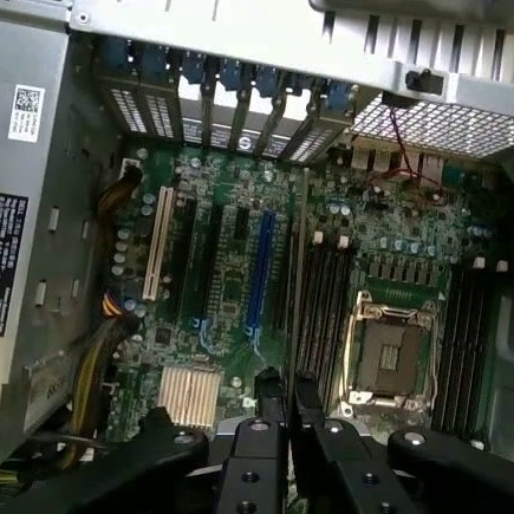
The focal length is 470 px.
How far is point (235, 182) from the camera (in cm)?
37.2
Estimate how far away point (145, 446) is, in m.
0.10
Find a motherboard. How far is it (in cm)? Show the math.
Pixel: (216, 229)
Edge pixels: (107, 290), (447, 297)
Size in pixels = √((447 − 107)² + (297 − 290)²) = 340 px
Actual size ≈ 27.3 cm
Depth = focal length × actual size ÷ size in pixels = 470 × 27.3 ÷ 340 = 37.7 cm
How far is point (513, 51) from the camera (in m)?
0.42
